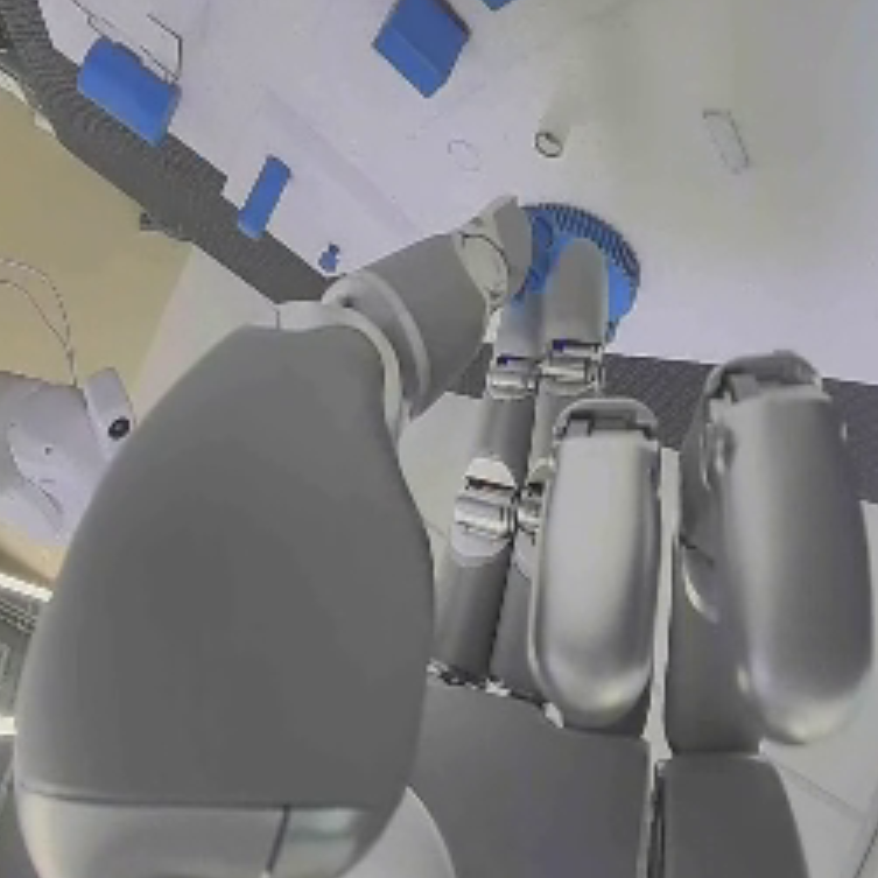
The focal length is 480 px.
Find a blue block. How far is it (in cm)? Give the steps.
Location: (425, 36)
Endpoints: (394, 8), (454, 67)
Span in the image = √((454 − 394)² + (67 − 8)²) = 84 px
True span ≈ 2.1 cm
Depth = focal length × true span / span in the image = 480 × 2.1 / 84 = 12.0 cm
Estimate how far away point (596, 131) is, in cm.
13.5
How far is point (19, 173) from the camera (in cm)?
185.0
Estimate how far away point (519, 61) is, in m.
0.121
